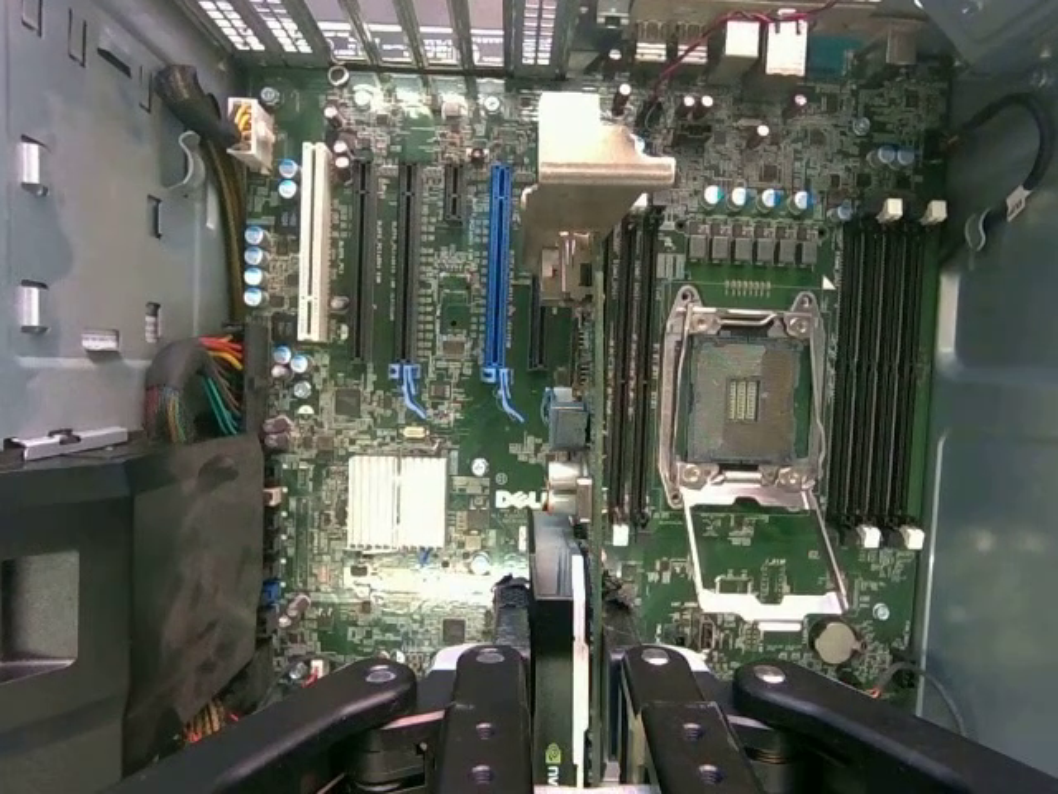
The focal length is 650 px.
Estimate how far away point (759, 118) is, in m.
0.297
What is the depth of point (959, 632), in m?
0.282
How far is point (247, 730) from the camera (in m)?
0.084
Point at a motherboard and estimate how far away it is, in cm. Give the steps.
Pixel: (733, 348)
Edges: (274, 346), (929, 370)
Size in the image = sqrt((929 - 274)**2 + (370 - 346)**2) = 655 px
Actual size ~ 30.4 cm
Depth = focal length * actual size / size in the image = 650 * 30.4 / 655 = 30.2 cm
